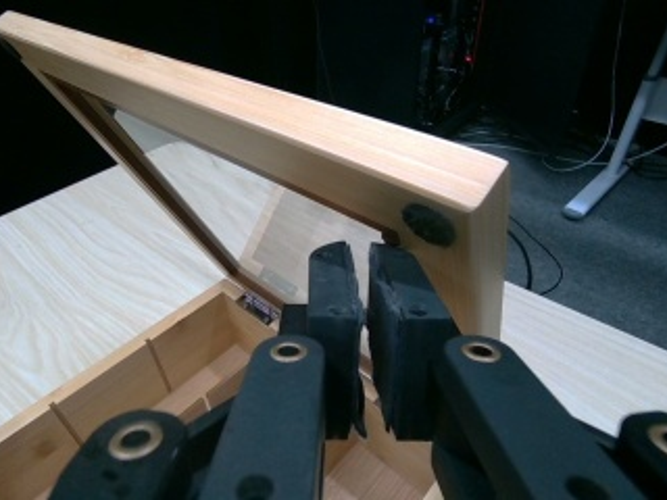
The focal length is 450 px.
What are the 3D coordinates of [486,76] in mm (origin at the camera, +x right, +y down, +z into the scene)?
(703, -803, 2104)

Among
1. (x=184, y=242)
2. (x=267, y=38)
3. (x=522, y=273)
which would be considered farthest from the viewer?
(x=267, y=38)

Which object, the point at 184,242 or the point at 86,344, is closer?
the point at 86,344

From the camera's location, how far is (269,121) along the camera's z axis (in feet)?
0.33

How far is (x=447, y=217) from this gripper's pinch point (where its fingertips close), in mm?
36

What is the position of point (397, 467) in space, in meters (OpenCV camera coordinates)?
(0.043, 0.149, 0.311)

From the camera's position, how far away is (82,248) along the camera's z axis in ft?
1.73

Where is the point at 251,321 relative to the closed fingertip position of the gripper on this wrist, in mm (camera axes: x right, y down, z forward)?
(-69, 49, 237)

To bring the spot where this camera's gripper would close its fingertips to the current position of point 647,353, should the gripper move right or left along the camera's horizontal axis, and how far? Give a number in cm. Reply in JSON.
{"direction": "right", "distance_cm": 26.5}

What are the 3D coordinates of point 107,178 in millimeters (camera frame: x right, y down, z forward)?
(-336, -107, 659)

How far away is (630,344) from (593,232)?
4.191 feet

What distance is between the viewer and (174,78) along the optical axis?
13.3 cm

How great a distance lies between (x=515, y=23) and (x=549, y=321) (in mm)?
1848

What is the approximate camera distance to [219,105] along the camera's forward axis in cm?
11.4

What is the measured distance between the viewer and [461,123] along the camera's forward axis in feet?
6.88

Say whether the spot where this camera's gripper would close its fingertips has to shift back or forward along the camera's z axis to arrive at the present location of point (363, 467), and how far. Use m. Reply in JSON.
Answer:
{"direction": "forward", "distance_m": 0.203}

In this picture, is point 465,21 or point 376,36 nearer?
point 376,36

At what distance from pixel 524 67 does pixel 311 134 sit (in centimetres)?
213.8

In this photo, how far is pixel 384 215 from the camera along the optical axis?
9.7 centimetres

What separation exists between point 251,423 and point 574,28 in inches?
81.04

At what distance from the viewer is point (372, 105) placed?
177.3 cm

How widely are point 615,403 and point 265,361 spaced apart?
0.39 metres

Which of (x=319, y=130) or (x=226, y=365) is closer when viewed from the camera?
(x=319, y=130)

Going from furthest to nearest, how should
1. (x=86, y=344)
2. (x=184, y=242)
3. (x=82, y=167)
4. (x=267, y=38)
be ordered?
(x=267, y=38), (x=82, y=167), (x=184, y=242), (x=86, y=344)

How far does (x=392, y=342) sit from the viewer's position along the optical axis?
0.249 ft

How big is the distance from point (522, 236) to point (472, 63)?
961mm

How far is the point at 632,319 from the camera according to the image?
1.23m
